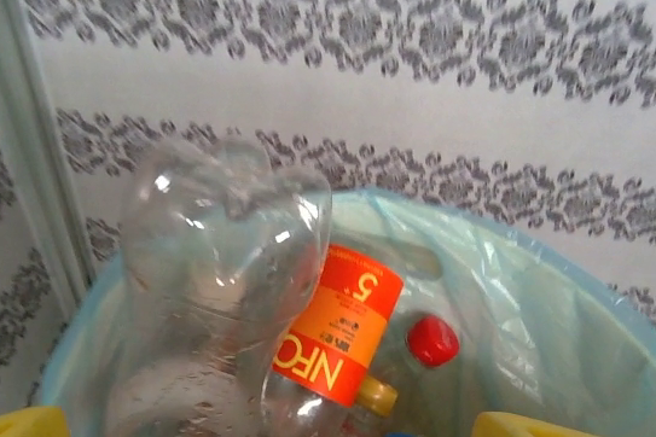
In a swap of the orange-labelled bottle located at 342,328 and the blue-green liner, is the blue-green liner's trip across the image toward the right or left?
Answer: left
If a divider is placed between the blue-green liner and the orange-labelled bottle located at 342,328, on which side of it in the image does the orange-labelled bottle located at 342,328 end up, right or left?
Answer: left
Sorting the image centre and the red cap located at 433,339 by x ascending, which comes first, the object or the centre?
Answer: the centre
